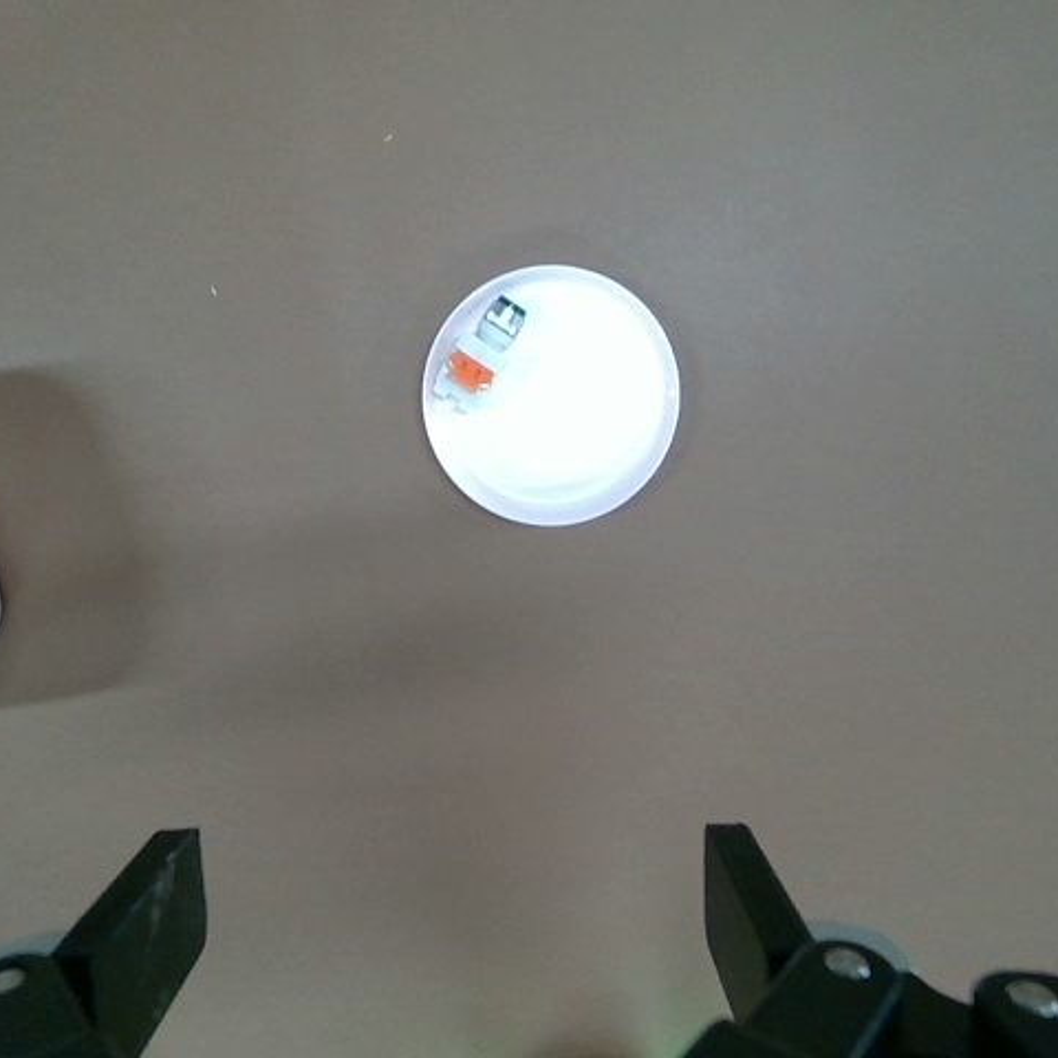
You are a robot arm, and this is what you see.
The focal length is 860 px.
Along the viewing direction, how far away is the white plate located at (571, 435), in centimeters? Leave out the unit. 63.2
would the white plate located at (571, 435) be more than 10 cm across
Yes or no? yes
